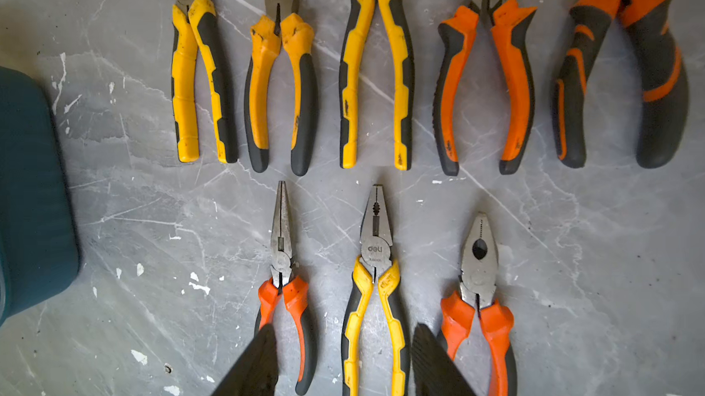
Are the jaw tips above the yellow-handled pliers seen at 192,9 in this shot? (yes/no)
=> No.
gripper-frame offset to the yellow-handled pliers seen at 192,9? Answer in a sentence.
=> Shift 0.116 m left, 0.101 m up and 0.188 m forward.
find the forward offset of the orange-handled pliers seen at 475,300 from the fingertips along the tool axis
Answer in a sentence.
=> I'd say 0.074 m.
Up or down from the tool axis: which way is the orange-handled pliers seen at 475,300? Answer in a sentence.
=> To aim directly at the orange-handled pliers seen at 475,300, the end effector must shift, in its own frame, down.
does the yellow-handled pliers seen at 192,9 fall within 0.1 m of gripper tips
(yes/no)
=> No.
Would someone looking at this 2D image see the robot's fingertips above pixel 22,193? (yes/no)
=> No.
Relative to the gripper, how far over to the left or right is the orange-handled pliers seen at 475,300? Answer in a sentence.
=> My estimate is 0.091 m right.
